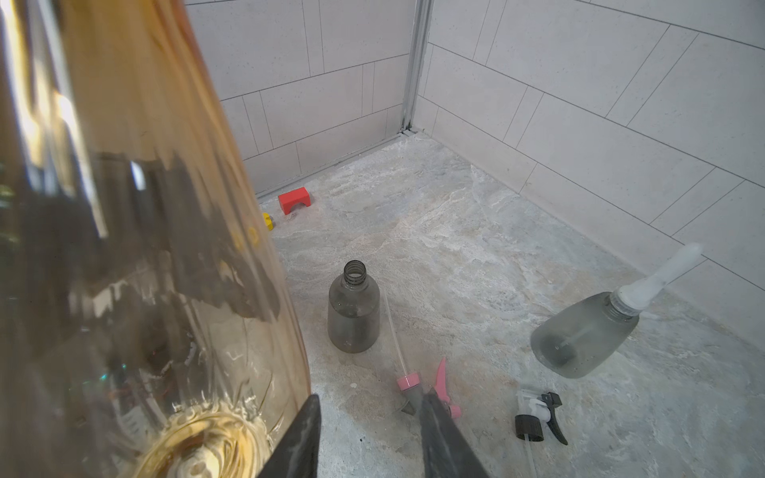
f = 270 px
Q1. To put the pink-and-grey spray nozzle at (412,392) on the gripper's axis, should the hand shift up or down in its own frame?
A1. Move down.

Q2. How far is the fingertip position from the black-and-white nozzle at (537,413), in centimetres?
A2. 39.9 cm from the fingertips.

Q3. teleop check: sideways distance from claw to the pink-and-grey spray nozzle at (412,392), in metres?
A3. Best guess: 0.056 m right.

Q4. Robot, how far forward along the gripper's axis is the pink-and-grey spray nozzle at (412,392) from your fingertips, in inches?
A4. Estimated 7.5 in.

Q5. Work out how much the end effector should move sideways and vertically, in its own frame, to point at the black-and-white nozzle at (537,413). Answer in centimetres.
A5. Move the gripper 23.3 cm right and 26.7 cm down.

